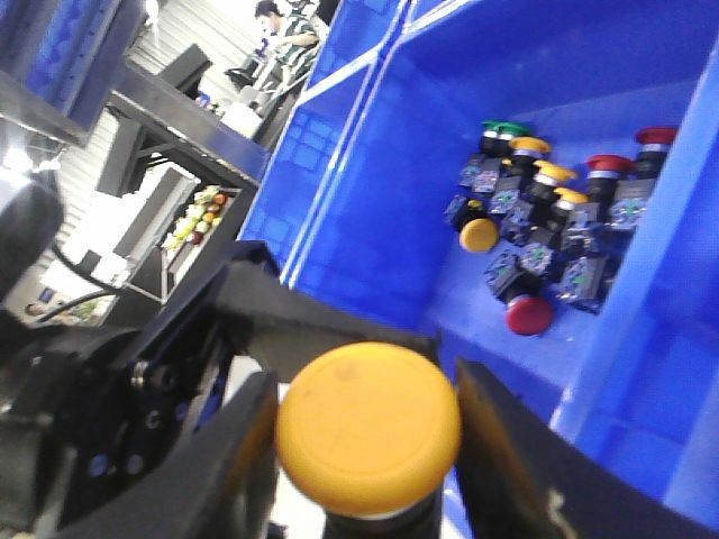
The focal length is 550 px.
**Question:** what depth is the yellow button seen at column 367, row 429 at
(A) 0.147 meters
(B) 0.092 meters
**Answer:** B

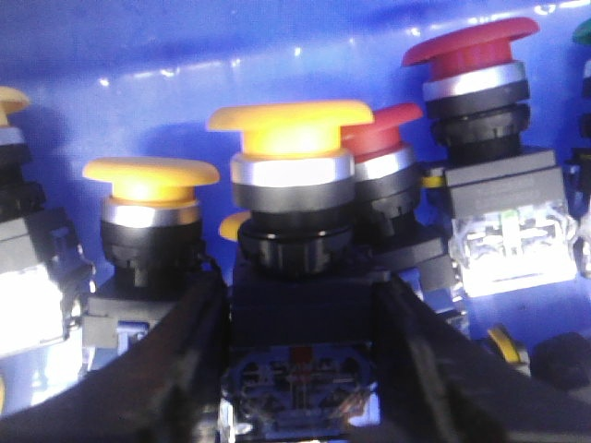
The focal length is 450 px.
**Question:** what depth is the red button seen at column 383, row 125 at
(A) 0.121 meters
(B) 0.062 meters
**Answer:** A

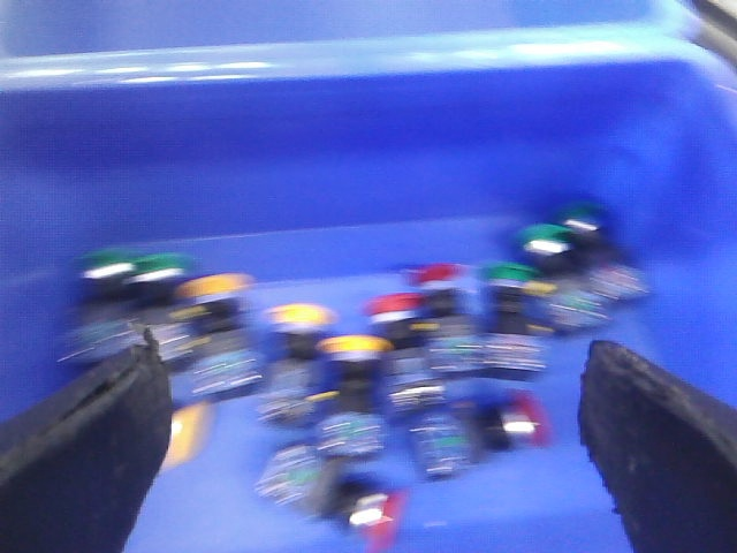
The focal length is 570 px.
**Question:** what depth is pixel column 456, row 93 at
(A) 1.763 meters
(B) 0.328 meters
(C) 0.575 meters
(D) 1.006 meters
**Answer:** B

